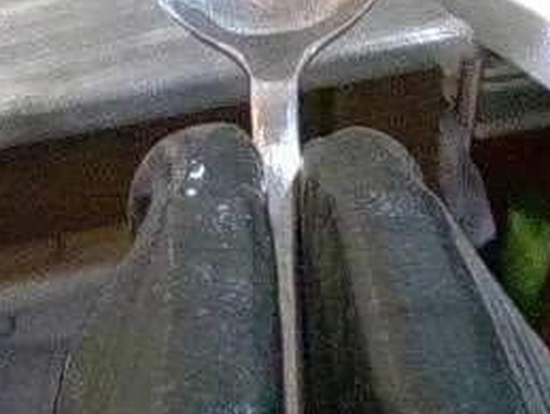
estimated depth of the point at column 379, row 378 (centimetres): 6.3
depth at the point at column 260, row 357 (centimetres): 6.4
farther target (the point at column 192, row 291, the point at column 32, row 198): point at column 32, row 198
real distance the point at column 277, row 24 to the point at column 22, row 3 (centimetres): 43.0
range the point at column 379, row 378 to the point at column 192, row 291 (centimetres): 1.5
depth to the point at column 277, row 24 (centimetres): 11.6
